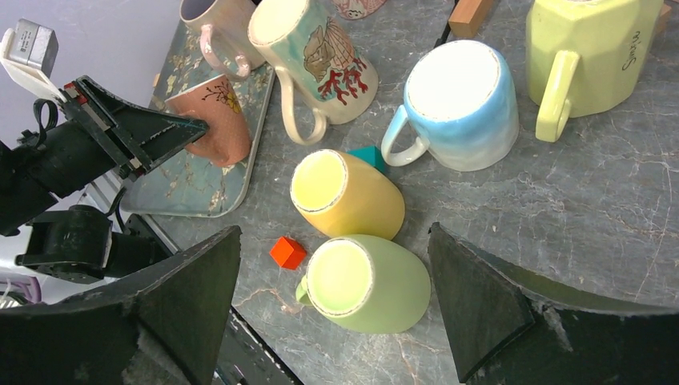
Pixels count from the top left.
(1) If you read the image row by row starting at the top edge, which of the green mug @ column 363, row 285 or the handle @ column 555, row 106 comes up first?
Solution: the handle
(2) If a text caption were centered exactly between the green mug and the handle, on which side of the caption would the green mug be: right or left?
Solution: left
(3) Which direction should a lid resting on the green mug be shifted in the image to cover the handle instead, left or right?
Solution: right
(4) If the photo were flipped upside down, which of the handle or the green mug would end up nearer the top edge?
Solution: the green mug
